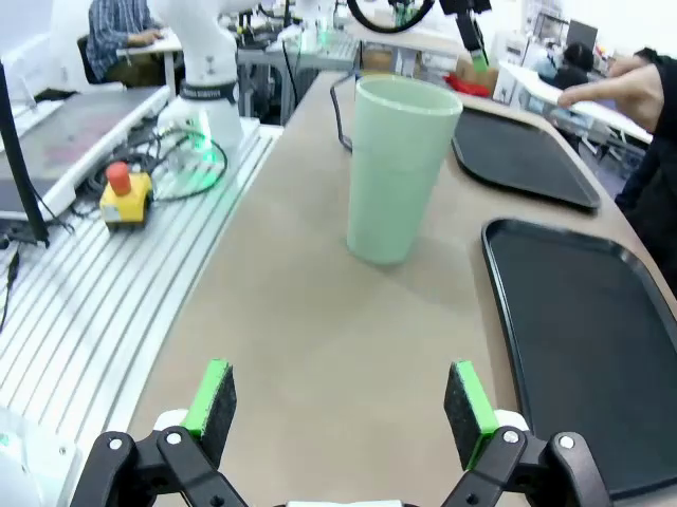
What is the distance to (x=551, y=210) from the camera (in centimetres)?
49.9

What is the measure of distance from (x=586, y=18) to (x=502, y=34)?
1207mm

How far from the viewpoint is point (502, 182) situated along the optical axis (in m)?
0.510

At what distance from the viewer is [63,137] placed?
2.277ft

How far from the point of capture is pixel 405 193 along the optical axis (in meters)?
0.313

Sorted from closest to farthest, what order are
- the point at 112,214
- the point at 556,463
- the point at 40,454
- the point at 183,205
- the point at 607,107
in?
the point at 556,463 < the point at 40,454 < the point at 112,214 < the point at 183,205 < the point at 607,107

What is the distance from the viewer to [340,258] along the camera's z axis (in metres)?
0.376

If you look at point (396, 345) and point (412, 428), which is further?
point (396, 345)

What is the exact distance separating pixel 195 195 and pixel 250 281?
39.9 centimetres

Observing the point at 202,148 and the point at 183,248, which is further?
the point at 202,148

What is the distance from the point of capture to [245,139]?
32.87 inches

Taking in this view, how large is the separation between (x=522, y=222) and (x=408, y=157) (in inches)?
9.09

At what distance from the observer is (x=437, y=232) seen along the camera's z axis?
0.424 m

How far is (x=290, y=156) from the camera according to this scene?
0.515 metres

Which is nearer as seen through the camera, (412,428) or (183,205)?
(412,428)

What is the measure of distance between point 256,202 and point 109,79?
7.479ft

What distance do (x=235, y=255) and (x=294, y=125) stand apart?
32.4cm

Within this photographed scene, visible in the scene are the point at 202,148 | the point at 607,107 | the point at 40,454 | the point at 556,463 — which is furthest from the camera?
the point at 607,107

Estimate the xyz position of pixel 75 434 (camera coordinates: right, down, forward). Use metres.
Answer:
(-0.295, 0.193, 0.322)

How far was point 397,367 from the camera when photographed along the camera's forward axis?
290 millimetres

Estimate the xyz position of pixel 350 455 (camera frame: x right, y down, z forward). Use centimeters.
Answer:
(0.7, 13.0, 23.3)

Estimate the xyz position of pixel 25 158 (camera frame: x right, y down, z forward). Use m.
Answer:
(-0.703, -0.232, 0.623)

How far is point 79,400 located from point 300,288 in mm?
303
